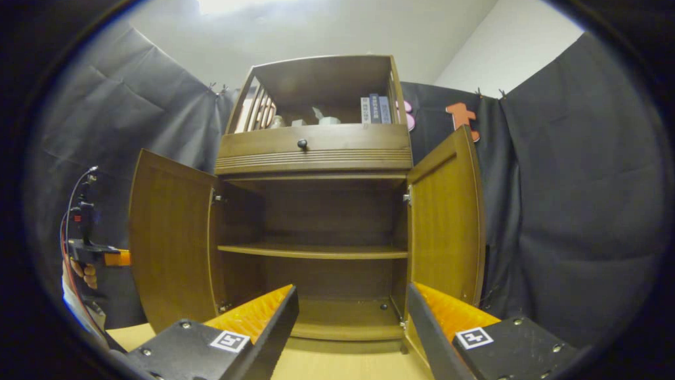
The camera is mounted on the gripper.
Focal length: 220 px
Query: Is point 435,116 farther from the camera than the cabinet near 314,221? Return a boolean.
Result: true
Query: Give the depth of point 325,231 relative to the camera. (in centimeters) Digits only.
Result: 85.7
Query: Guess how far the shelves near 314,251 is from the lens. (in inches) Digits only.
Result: 22.2
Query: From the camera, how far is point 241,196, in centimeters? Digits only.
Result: 69.0
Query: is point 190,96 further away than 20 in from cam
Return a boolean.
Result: true
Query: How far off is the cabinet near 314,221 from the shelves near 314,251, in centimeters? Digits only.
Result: 30.9
